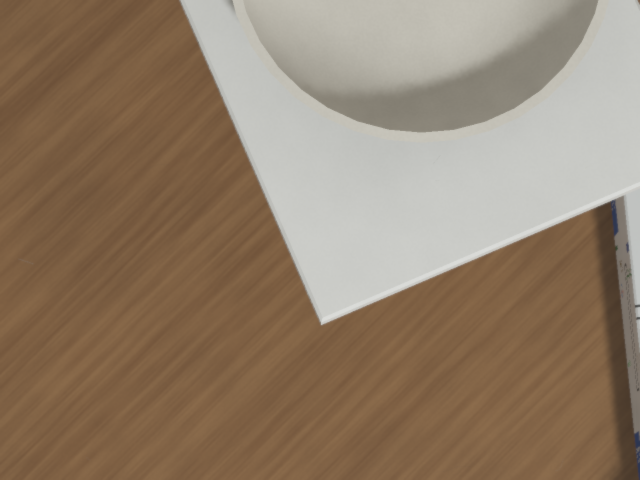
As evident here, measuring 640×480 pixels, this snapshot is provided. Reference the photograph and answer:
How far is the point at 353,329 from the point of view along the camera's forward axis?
0.98m

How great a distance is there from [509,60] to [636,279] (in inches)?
8.90

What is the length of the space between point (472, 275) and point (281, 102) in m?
0.26

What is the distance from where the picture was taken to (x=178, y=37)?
3.274ft

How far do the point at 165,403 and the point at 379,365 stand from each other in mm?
86

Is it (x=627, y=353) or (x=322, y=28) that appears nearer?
(x=322, y=28)

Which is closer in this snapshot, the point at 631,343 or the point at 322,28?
the point at 322,28

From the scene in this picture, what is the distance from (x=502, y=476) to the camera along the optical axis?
970mm

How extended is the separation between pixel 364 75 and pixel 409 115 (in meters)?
0.02

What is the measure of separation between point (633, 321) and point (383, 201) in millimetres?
238

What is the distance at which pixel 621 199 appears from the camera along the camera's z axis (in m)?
0.96

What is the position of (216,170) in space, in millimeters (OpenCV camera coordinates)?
(-42, -28, 989)

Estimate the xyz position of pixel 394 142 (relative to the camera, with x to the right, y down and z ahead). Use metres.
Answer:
(0.022, -0.029, 0.742)

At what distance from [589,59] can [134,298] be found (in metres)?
0.29

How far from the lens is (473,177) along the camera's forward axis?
0.74 metres

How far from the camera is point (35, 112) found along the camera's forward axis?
0.99 meters

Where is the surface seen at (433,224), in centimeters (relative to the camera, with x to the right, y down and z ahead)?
(3.4, -0.5, 73.8)

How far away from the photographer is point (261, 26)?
728 mm

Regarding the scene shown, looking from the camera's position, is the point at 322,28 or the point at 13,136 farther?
the point at 13,136

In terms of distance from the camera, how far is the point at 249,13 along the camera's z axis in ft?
2.38

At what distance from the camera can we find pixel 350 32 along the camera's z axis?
2.439ft
